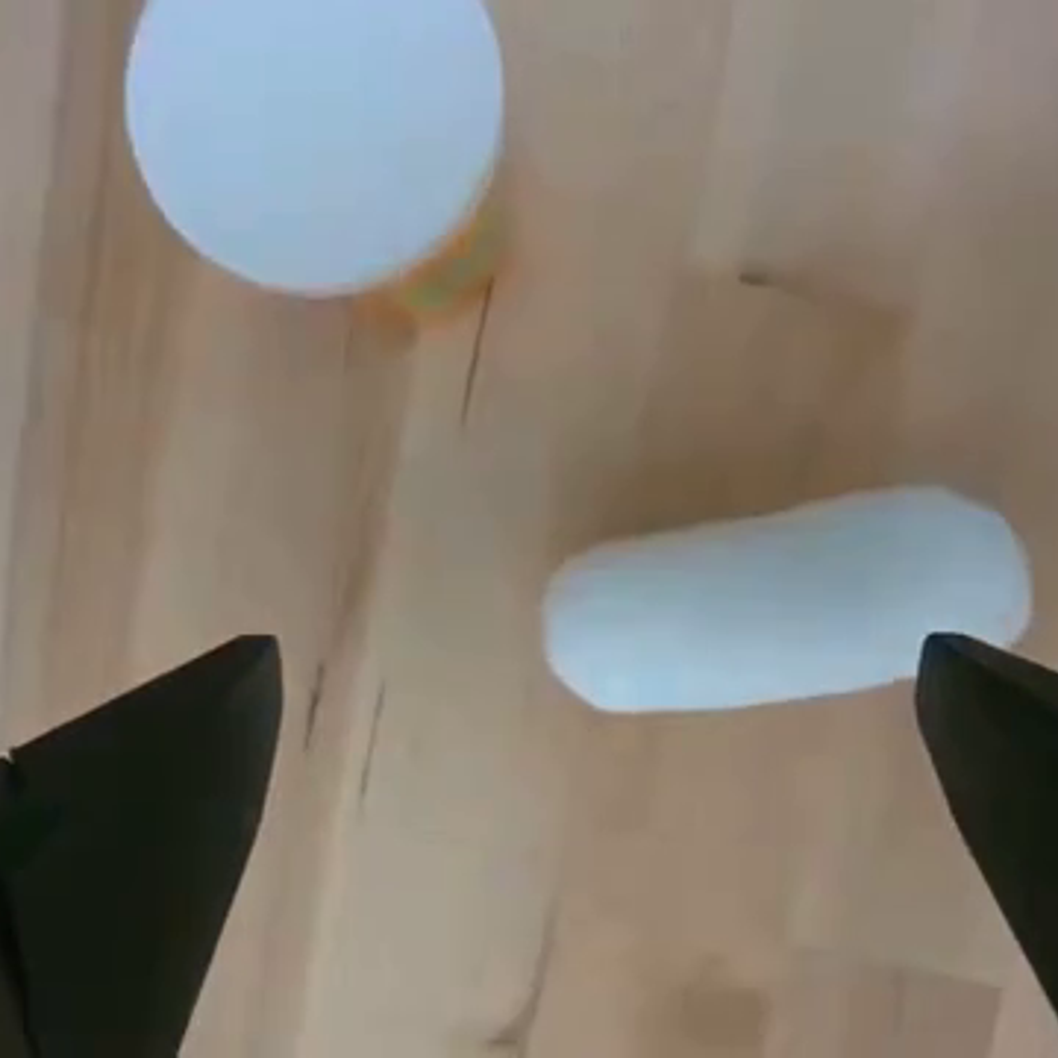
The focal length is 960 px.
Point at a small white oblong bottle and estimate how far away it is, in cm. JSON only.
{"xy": [783, 601], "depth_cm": 18.4}
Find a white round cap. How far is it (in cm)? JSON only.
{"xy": [315, 133], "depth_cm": 13.5}
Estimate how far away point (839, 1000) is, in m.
0.21
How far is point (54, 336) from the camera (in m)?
0.21
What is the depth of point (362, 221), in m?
0.14
